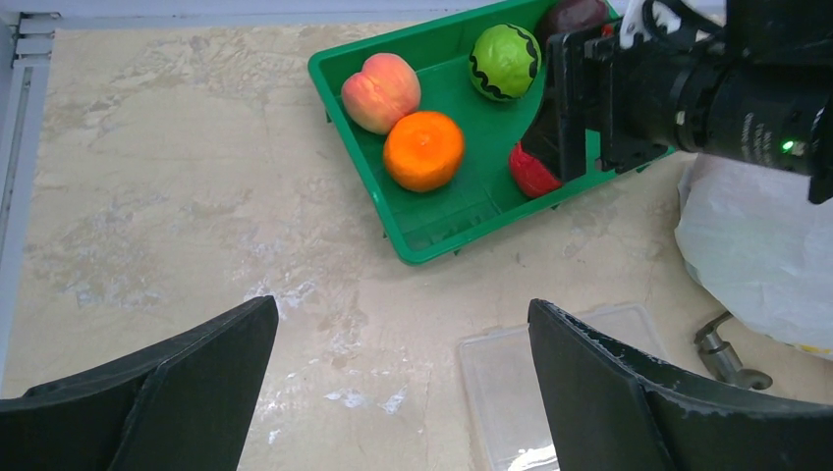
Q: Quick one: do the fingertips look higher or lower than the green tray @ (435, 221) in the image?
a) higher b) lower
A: b
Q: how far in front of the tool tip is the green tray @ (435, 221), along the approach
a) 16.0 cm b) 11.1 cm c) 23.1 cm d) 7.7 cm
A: c
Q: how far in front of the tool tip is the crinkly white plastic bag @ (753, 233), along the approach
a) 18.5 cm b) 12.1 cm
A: a
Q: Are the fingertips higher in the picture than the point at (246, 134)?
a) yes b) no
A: b
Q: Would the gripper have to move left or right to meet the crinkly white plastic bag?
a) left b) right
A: b
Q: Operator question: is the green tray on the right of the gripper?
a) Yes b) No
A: a
